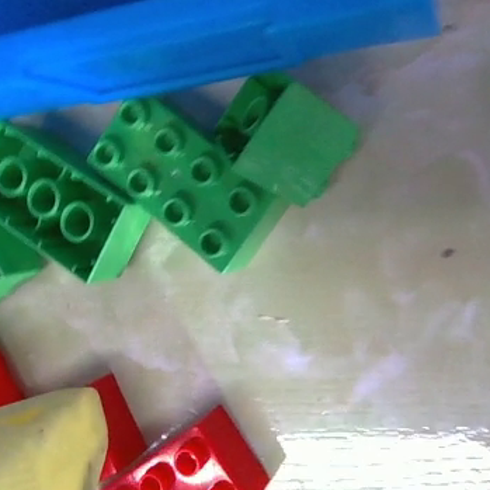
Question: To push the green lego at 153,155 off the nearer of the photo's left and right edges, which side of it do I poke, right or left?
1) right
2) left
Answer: 1

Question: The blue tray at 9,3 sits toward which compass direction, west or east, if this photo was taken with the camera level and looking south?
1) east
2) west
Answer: 1

